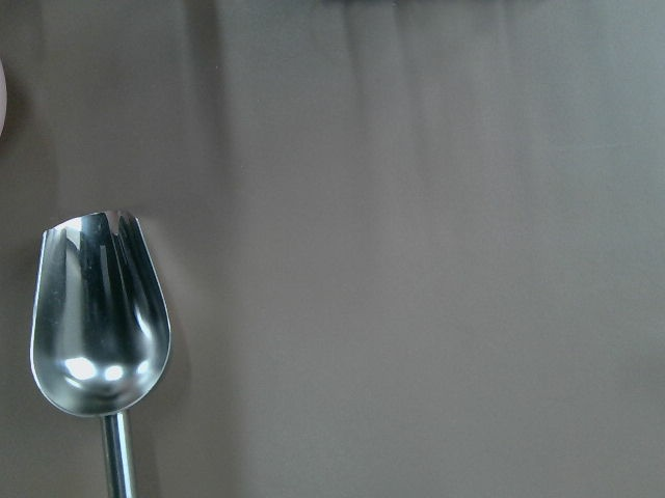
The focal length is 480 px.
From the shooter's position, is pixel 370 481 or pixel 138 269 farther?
pixel 370 481

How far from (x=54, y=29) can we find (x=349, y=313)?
0.322 meters

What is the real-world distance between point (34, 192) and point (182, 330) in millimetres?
157

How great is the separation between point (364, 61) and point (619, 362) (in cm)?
31.7

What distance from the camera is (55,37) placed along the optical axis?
37.5cm

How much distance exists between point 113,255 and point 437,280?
249 mm

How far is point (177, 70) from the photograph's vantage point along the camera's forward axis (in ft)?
1.238

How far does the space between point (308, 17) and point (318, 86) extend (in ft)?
0.184

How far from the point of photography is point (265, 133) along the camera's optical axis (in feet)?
1.243

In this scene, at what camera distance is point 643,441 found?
0.386 m

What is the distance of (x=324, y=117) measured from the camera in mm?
380

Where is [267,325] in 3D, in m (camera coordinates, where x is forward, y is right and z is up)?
(0.378, -0.052, -0.061)

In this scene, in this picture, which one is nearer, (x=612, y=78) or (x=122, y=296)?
(x=122, y=296)

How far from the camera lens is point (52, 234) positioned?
356 millimetres

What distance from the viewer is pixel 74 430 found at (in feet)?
1.222

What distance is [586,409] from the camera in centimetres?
38.4

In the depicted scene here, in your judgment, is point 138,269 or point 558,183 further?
point 558,183

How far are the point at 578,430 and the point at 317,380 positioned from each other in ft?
0.699

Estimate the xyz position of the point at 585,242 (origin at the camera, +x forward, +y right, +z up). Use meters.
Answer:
(0.386, 0.202, 0.004)

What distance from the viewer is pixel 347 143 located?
14.99 inches

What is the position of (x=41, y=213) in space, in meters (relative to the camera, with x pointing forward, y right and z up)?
(0.373, -0.228, 0.027)
